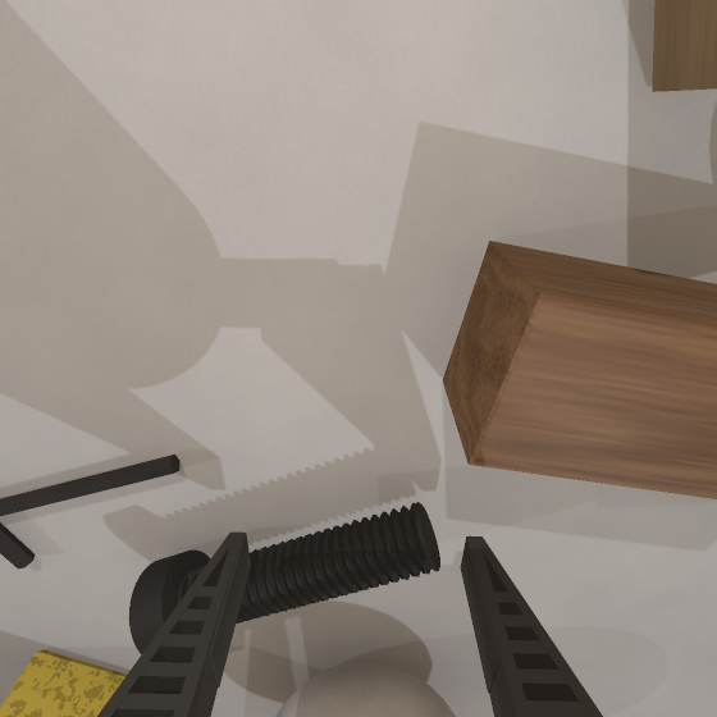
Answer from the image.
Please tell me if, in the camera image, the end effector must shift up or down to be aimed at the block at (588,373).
up
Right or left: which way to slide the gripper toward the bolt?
left
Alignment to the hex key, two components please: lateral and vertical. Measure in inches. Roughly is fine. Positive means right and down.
[-3, +0]
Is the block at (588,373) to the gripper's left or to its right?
right
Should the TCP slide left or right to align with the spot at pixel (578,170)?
right
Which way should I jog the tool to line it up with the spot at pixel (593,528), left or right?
right
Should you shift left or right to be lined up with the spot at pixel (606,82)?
right
